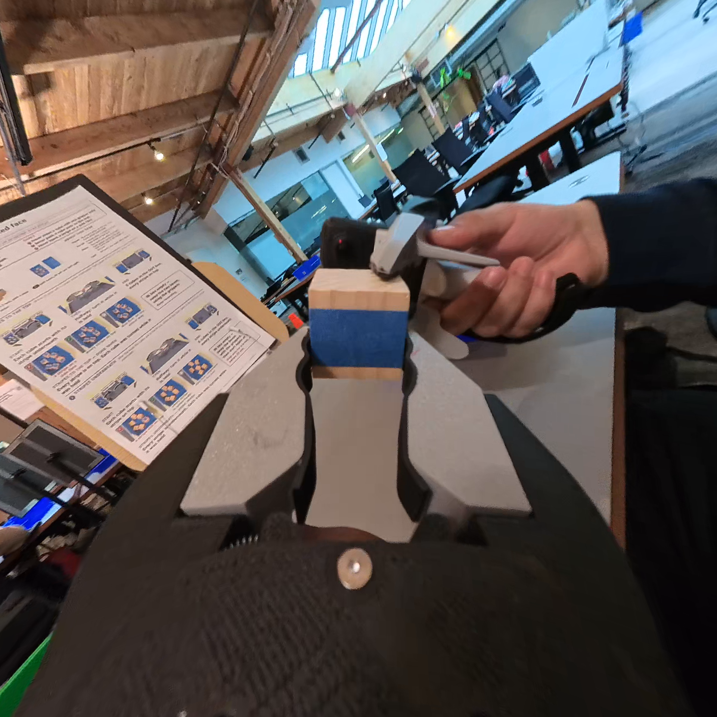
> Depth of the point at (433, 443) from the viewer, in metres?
Close to 0.077 metres.
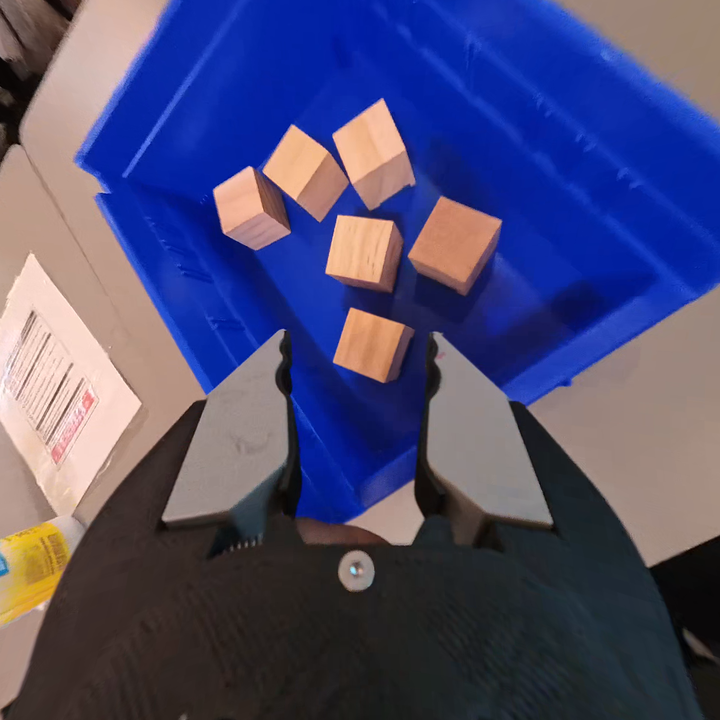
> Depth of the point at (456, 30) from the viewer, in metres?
Close to 0.143 metres.
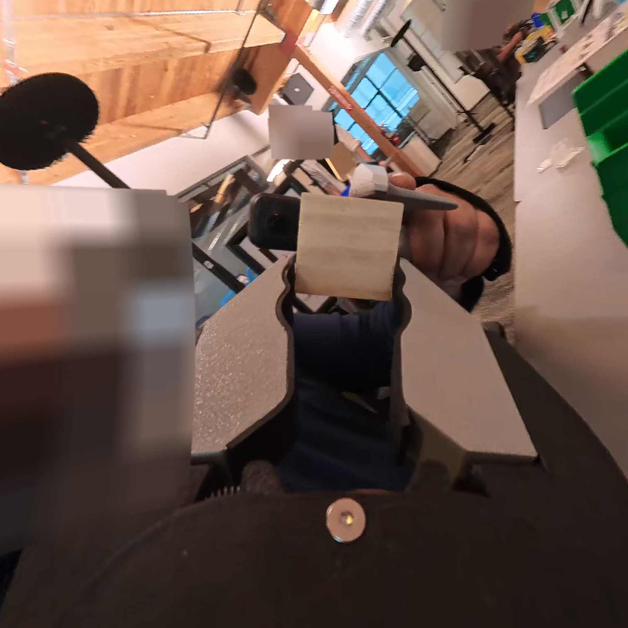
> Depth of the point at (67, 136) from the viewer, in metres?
Close to 1.310 metres.
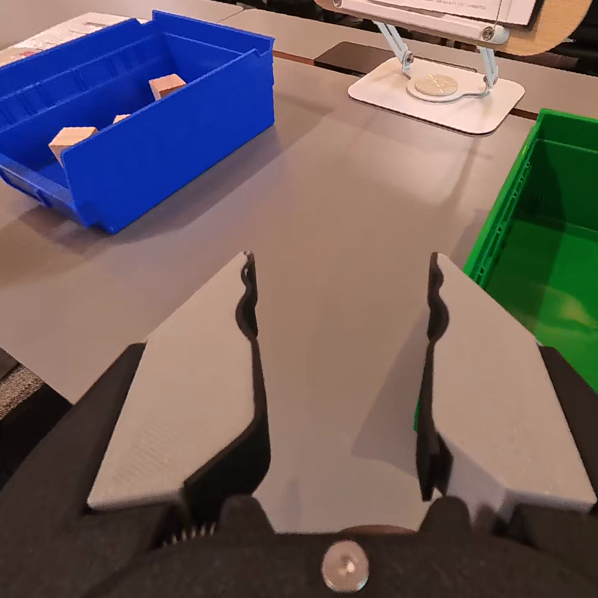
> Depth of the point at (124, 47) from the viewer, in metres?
Close to 0.548 metres.
